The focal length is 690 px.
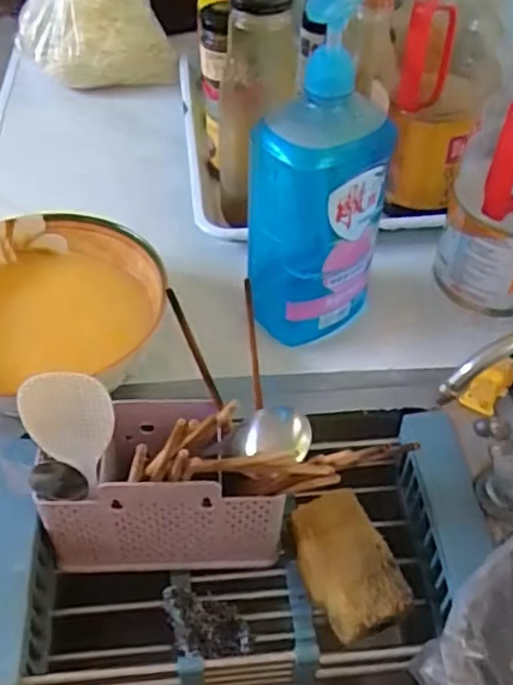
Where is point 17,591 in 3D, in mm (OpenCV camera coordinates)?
(-165, 173, 469)

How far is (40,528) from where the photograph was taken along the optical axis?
0.50m

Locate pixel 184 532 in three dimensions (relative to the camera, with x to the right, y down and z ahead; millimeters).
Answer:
(-55, 147, 523)

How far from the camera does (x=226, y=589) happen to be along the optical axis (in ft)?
1.82

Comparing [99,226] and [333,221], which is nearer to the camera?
[333,221]

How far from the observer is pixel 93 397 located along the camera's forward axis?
461 millimetres

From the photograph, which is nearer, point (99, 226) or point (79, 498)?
point (79, 498)

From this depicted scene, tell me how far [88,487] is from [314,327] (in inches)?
9.86

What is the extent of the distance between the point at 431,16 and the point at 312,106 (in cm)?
18.8

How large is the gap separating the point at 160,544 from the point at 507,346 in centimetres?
32.3

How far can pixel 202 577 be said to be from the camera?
1.837 feet

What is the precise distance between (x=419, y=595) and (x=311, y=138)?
372 mm

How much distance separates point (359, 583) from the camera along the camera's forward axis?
51.1 cm

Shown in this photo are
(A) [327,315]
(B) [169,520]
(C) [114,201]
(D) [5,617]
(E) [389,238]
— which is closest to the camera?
(D) [5,617]

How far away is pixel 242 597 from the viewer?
545mm

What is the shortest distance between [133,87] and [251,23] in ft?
1.26

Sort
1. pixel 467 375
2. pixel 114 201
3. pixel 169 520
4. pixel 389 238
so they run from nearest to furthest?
pixel 467 375, pixel 169 520, pixel 389 238, pixel 114 201

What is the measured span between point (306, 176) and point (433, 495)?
0.925 feet

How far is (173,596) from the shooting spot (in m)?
0.51

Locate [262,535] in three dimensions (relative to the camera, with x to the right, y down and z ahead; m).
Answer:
(0.005, 0.151, 0.533)

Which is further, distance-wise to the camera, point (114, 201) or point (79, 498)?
point (114, 201)

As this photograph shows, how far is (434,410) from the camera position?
0.58 meters

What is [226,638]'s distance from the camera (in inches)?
19.88
